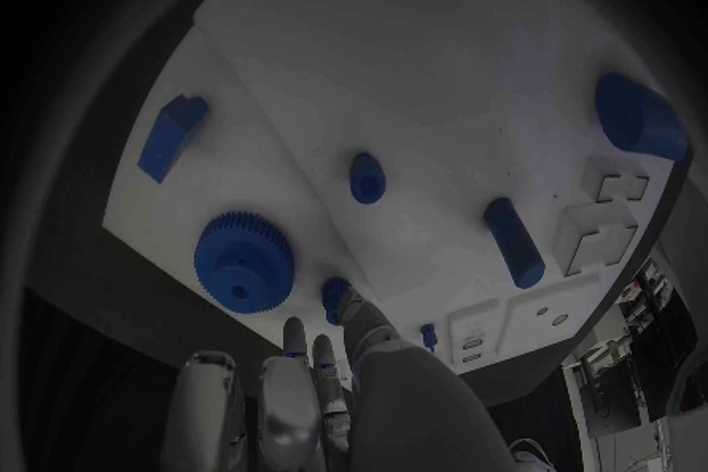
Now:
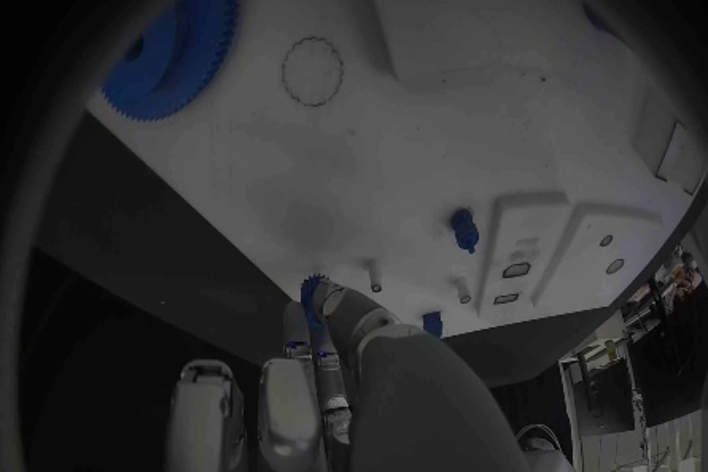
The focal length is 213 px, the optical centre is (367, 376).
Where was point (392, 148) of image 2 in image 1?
[380, 309]
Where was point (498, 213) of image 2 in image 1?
[450, 323]
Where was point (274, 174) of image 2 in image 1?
[315, 325]
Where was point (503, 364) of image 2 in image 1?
[492, 390]
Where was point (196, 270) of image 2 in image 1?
[258, 363]
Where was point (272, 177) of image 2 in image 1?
[314, 326]
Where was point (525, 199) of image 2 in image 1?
[468, 310]
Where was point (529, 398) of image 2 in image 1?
[535, 408]
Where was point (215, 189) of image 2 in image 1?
[279, 331]
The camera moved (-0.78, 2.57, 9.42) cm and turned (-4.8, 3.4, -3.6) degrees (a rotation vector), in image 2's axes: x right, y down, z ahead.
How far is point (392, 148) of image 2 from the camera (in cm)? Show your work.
Match in image 1: (380, 309)
Lens distortion: too large to triangulate
Depth by eye ≈ 7.6 cm
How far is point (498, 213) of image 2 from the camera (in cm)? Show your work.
Match in image 1: (450, 323)
Lens distortion: too large to triangulate
Depth by eye ≈ 9.9 cm
